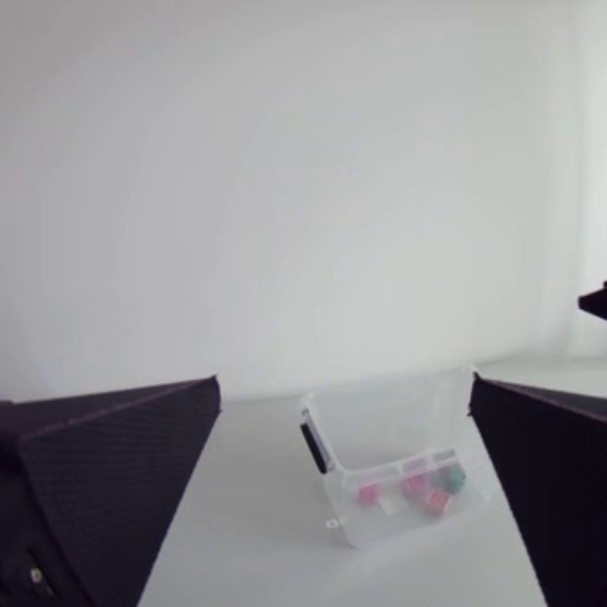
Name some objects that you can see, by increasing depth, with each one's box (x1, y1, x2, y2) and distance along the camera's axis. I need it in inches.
- pink cube: [402, 474, 427, 497]; 17.1 in
- pink cube: [425, 490, 451, 516]; 19.4 in
- clear plastic box: [301, 367, 490, 548]; 24.7 in

